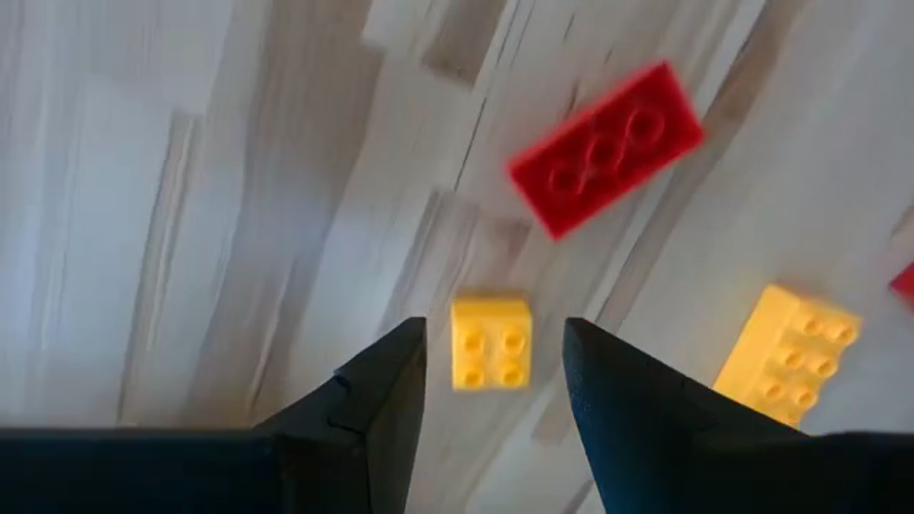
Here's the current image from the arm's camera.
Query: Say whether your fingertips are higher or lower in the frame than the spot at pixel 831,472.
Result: higher
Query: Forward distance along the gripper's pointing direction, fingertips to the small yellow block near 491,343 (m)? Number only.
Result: 0.07
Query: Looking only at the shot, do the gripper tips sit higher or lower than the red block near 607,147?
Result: lower
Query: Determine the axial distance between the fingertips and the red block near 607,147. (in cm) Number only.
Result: 7
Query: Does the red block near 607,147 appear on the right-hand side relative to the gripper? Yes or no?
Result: yes
